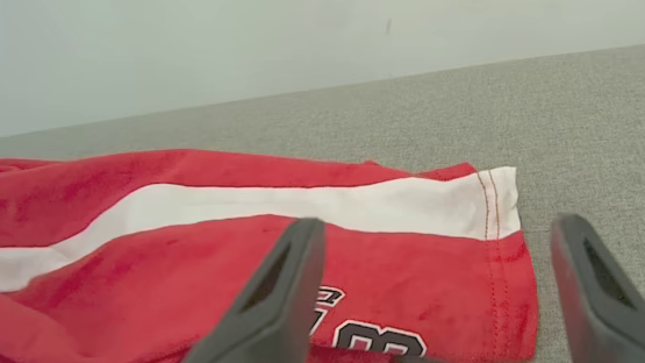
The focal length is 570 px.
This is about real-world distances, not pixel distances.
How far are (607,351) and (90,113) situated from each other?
82.0 centimetres

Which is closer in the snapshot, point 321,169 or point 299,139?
point 321,169

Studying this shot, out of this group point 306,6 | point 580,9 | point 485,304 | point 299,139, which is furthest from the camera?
point 306,6

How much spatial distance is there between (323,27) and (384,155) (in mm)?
353

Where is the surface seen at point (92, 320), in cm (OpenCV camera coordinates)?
(-8.4, 5.3, 23.3)

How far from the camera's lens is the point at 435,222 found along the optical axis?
0.772 ft

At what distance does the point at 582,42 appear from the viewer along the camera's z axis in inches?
22.98

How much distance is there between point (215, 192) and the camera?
0.902ft

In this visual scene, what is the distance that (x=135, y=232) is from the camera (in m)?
0.262

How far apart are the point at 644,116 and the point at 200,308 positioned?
267 millimetres

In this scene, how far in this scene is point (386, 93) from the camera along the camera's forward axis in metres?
0.456

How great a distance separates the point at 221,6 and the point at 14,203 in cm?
42.4

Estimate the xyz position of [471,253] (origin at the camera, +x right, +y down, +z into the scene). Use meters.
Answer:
(0.059, 0.028, 0.219)

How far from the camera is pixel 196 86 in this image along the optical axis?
0.751 meters

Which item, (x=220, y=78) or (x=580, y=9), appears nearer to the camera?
(x=580, y=9)

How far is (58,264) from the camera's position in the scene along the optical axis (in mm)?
291

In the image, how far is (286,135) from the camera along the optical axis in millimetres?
422

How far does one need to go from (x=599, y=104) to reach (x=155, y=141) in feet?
1.102

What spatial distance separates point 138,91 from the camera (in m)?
0.778

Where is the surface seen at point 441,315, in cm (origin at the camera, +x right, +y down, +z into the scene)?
(4.2, 4.8, 19.7)

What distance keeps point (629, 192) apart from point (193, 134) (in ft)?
1.100

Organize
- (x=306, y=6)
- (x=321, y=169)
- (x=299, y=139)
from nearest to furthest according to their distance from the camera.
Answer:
(x=321, y=169)
(x=299, y=139)
(x=306, y=6)

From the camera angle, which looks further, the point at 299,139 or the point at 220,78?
the point at 220,78
